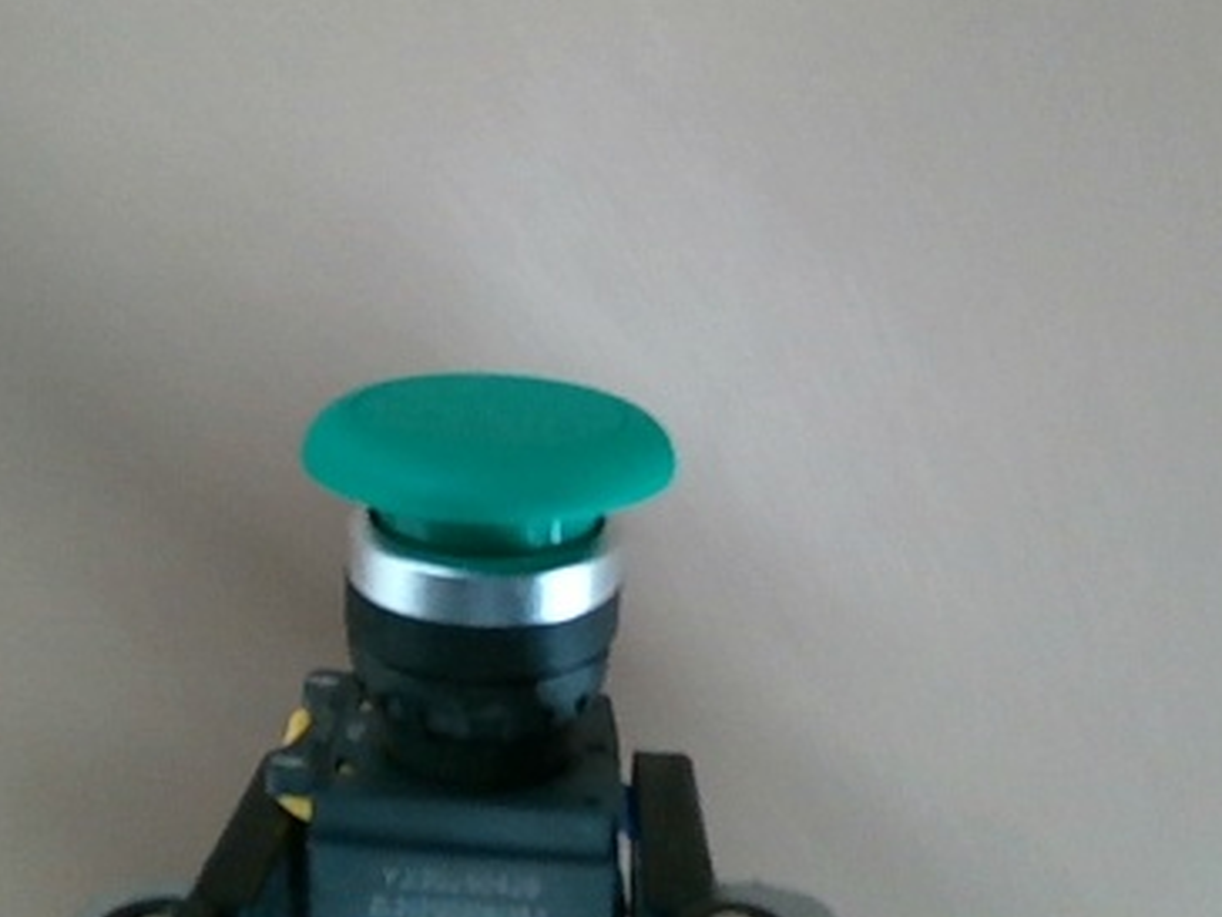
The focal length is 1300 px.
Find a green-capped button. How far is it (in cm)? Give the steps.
Pixel: (481, 465)
Edge pixels: (307, 465), (673, 465)
Size in the image = 673 − 307 = 366 px
Physical size ≈ 3.7 cm
Distance from the camera = focal length × physical size ÷ size in the image = 1300 × 3.7 ÷ 366 = 13.1 cm
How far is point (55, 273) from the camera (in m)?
0.25
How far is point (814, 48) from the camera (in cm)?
25.5
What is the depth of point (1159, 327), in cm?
25.8
